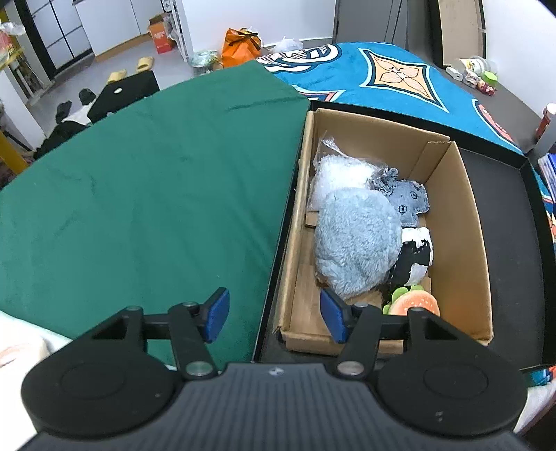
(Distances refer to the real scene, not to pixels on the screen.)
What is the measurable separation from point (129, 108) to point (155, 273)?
0.373m

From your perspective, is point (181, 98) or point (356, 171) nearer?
point (356, 171)

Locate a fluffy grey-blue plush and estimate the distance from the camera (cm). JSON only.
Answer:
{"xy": [354, 243], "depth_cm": 18.8}

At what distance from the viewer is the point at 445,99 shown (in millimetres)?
398

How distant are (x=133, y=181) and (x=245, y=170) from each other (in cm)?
17.1

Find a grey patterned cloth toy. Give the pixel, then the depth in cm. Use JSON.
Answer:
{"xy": [408, 201], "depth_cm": 25.4}

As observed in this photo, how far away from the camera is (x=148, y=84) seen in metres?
0.900

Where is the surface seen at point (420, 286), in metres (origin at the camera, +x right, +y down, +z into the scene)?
(0.146, 0.055, 0.225)

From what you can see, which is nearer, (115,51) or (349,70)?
(349,70)

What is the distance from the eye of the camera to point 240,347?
0.757 feet

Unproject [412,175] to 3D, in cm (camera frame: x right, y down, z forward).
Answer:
(15.9, -6.4, 26.2)

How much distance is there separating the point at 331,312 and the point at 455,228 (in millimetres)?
168

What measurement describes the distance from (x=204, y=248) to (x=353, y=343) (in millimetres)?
237

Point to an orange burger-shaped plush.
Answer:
[415,304]

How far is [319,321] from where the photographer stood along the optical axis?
225 mm

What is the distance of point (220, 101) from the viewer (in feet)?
1.333

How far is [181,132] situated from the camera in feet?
1.238

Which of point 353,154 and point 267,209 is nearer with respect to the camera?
point 353,154

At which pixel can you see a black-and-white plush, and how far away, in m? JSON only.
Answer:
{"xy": [415, 257], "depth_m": 0.199}

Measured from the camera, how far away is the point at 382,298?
0.224 m

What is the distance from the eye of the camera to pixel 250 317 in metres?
0.245
